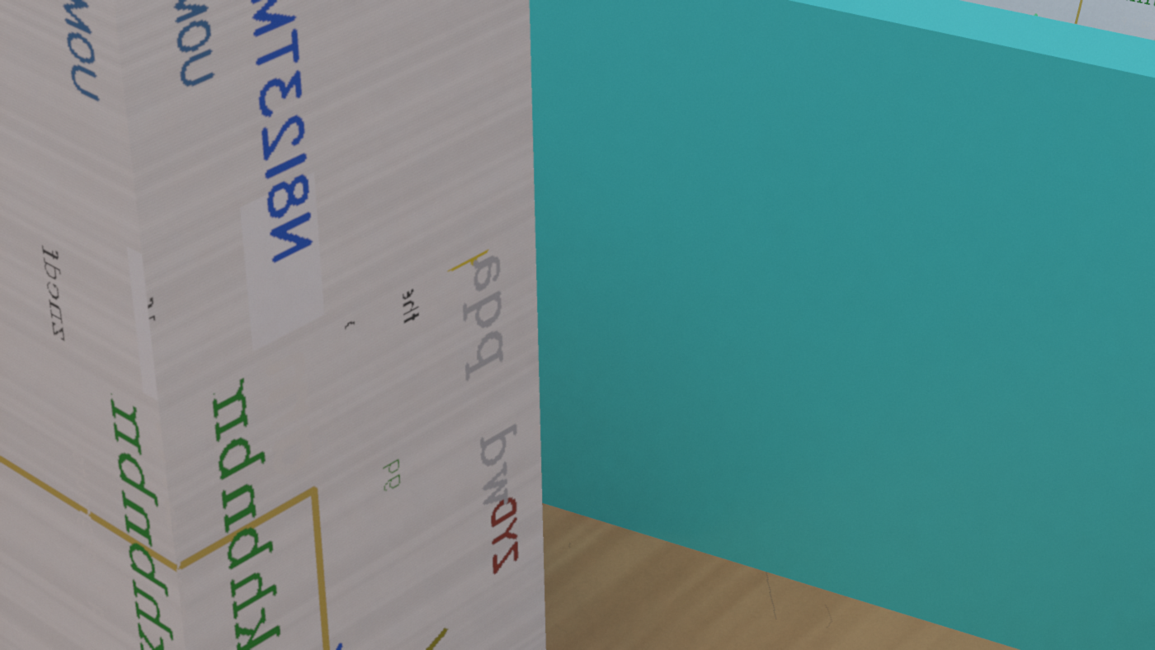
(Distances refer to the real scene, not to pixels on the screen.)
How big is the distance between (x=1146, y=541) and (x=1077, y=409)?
2.7 cm

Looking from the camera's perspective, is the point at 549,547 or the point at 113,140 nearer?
the point at 113,140

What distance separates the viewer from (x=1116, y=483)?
1.595 feet

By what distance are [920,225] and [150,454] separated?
22.3 cm

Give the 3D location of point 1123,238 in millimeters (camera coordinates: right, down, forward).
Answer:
(90, -14, 463)

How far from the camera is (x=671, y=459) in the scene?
534 mm

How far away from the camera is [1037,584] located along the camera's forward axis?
0.51 metres

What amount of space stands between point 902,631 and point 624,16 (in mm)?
126

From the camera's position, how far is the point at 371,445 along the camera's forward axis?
1.007ft

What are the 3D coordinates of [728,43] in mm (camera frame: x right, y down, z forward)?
(26, -49, 483)

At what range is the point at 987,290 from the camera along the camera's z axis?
1.577ft

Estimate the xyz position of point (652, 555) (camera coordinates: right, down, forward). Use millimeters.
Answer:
(15, 45, 541)

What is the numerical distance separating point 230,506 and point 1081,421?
0.744 ft

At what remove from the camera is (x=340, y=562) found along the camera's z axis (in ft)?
1.02

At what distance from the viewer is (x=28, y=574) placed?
0.32 m

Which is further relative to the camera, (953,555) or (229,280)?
(953,555)

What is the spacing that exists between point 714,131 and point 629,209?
0.03 meters

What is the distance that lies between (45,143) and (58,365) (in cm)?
2.7

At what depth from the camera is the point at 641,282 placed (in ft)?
1.70

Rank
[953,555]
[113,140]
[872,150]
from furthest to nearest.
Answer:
[953,555], [872,150], [113,140]

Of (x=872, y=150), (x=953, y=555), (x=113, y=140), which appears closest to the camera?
(x=113, y=140)

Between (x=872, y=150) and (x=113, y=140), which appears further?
(x=872, y=150)

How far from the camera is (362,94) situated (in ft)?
0.94
